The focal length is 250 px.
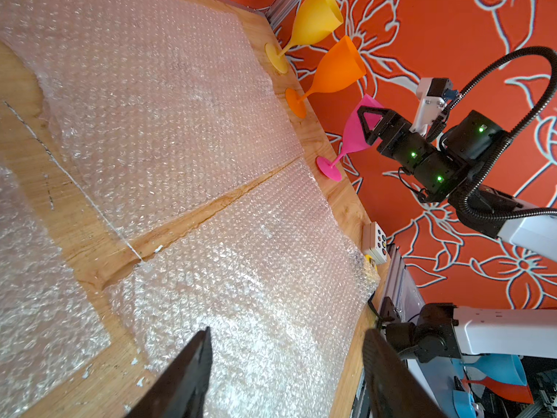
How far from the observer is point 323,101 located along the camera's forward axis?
29.04 inches

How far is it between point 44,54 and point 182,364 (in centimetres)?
32.0

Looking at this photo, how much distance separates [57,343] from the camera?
0.191 m

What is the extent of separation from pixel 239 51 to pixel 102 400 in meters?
0.528

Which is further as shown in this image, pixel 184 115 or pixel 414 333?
pixel 414 333

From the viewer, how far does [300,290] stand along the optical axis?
0.393 meters

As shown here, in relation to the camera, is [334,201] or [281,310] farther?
[334,201]

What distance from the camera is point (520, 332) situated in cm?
38.7

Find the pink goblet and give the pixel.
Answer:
(352, 137)

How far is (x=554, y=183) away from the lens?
0.522 m

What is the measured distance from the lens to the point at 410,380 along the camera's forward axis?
6.9 centimetres

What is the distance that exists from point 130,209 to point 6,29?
186 mm

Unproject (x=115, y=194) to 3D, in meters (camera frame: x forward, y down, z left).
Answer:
(0.251, -0.014, 0.162)

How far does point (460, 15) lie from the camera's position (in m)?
0.506

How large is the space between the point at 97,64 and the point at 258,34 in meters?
0.414

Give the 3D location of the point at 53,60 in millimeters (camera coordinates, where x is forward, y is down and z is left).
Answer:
(249, -139, 223)

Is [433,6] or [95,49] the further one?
[433,6]

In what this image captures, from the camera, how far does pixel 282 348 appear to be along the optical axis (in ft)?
1.086
